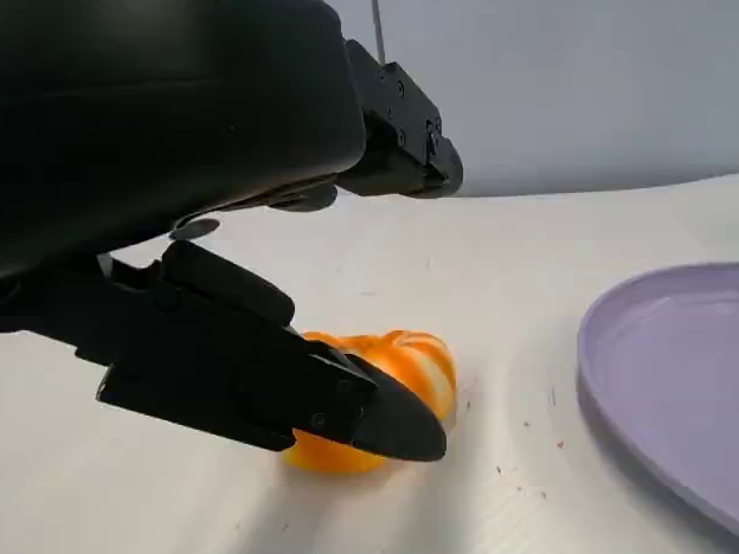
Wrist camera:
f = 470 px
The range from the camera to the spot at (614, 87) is 17.2 in.
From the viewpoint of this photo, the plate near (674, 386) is 9.3 in away.
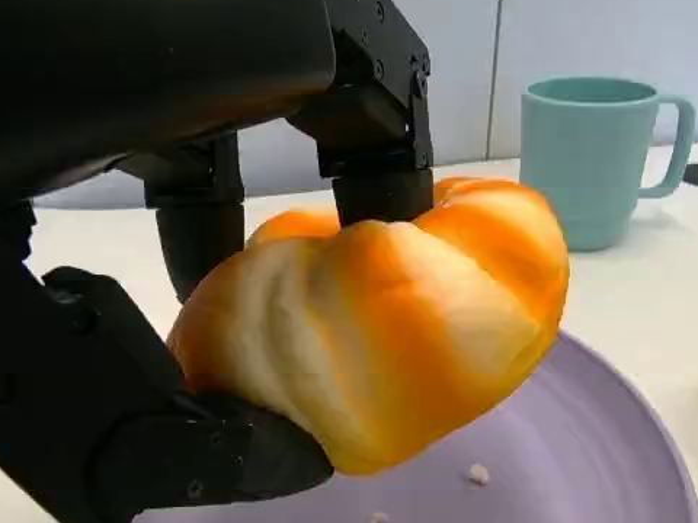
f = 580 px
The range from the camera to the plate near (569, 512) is 7.8 in.
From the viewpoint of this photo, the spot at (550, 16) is 17.8 in away.
